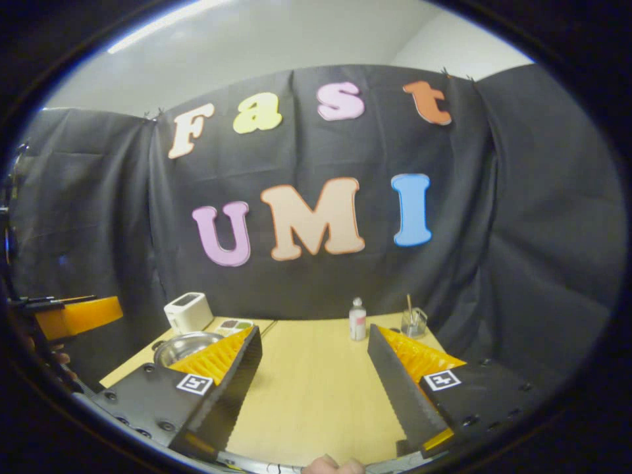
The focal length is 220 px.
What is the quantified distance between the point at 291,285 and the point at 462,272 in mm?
776

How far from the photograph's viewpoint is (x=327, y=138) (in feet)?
2.526

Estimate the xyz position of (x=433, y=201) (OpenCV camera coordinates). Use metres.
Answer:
(0.484, -0.167, 0.767)

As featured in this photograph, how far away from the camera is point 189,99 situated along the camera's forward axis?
76.5cm

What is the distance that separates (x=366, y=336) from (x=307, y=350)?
0.231 meters

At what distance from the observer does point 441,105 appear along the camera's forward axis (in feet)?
2.255

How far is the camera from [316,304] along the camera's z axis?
881 millimetres

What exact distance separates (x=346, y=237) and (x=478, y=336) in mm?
932

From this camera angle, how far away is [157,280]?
898 mm

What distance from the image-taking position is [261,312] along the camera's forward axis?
911 mm

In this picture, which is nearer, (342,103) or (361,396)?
(361,396)

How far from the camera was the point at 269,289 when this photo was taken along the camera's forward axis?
889mm

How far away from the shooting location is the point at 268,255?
86.3 centimetres

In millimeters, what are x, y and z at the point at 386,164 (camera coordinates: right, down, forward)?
(278, -328, 763)

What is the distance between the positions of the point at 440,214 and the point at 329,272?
54.6cm

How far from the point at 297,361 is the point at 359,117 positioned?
1082mm

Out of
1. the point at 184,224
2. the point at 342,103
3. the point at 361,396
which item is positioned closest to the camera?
the point at 361,396

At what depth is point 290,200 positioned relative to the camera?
81.5 cm

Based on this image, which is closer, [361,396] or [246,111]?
[361,396]

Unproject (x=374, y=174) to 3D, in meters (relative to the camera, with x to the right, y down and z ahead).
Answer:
(0.228, -0.277, 0.776)

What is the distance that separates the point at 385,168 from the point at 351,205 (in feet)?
0.727

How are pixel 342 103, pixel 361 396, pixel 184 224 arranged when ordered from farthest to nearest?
pixel 184 224 > pixel 342 103 > pixel 361 396

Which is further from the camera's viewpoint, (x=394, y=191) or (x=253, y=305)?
(x=253, y=305)
